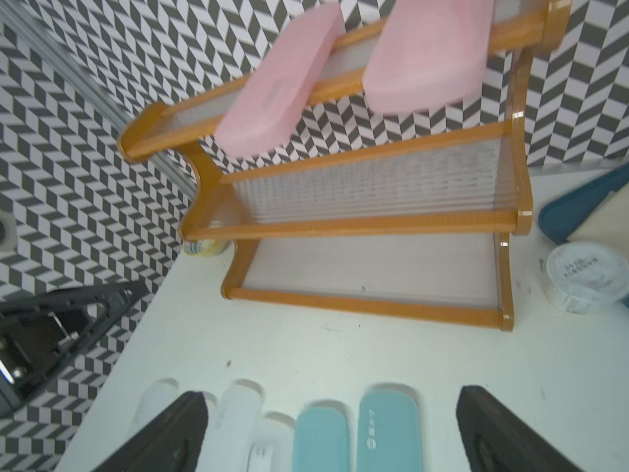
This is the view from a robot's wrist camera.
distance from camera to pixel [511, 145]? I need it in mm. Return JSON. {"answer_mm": 264}
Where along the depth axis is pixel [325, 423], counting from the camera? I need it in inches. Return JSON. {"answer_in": 13.5}
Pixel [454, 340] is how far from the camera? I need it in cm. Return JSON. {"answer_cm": 34.9}
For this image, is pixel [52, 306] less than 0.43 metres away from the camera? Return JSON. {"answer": true}
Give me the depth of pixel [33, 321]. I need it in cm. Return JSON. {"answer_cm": 18.1}
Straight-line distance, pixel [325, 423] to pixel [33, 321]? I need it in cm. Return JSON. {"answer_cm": 32.1}
